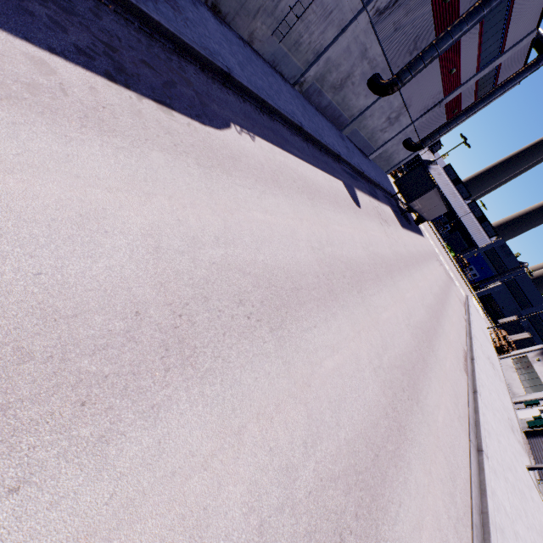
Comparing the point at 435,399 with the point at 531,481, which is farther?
the point at 531,481

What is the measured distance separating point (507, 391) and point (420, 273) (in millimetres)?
14894

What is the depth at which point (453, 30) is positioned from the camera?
1599 cm

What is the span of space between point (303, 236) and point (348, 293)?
2283 mm

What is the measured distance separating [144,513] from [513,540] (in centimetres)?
1156

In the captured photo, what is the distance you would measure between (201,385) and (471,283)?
77107 mm

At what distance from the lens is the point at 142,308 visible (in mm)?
3385

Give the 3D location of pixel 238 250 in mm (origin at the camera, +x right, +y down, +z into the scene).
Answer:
(-645, -411, 5363)

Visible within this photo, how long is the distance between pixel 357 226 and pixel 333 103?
11.9m

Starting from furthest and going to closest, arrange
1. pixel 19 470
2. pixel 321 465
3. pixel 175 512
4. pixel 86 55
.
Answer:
pixel 86 55
pixel 321 465
pixel 175 512
pixel 19 470

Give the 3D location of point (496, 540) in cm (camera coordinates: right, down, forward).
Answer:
(592, 706, 714)

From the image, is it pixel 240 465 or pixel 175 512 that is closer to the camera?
pixel 175 512

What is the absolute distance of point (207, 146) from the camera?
6.36 metres

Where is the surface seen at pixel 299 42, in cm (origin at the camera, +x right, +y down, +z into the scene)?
(150, -1205, 1430)

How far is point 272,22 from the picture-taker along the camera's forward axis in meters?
12.8

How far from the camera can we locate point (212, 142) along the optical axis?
6.63 metres

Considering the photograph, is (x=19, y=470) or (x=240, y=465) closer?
(x=19, y=470)

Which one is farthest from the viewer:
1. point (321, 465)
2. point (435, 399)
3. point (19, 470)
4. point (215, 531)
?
point (435, 399)

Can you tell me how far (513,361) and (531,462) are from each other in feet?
57.6

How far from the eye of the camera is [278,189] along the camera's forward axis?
823 cm

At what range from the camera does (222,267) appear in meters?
4.79

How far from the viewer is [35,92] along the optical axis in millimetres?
3699

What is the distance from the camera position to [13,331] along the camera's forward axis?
2.42 metres
